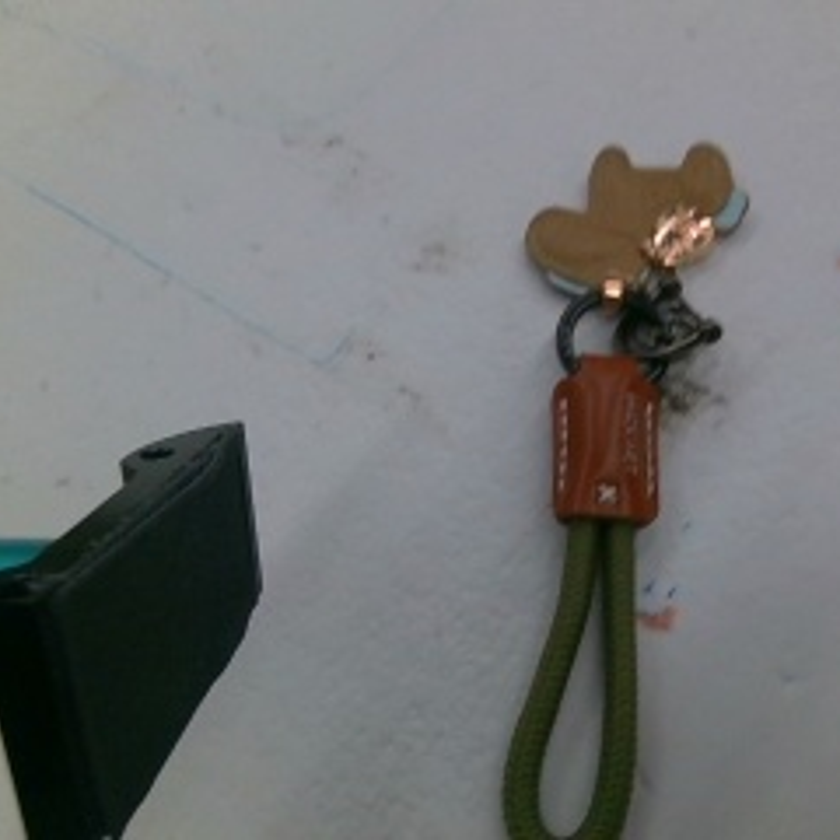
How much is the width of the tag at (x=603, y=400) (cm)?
2.2

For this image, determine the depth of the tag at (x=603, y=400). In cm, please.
16.8

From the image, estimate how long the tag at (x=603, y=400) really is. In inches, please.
1.4

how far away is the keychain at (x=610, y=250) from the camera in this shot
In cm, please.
19.4

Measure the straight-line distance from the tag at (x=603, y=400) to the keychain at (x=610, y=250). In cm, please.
4.7

